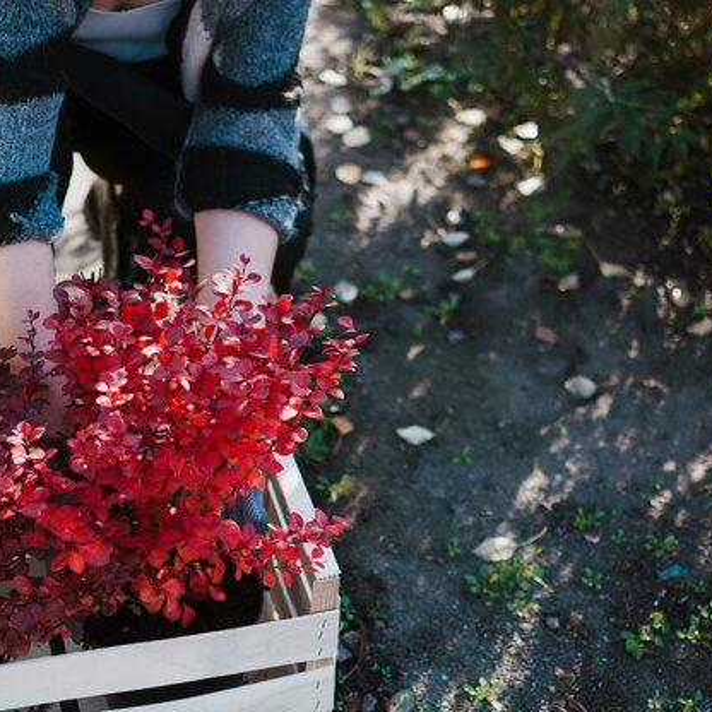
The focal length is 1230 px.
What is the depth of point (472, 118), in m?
3.641
